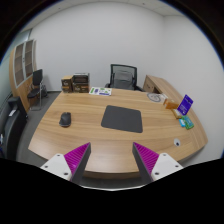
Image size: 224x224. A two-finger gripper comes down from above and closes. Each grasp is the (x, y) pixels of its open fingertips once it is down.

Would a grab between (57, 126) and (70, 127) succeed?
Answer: No

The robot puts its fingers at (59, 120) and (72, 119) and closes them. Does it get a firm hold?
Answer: Yes

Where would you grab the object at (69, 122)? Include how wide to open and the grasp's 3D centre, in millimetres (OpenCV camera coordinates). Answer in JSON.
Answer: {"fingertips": [[59, 120], [72, 119]], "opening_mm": 90, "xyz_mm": [-290, 53, 489]}

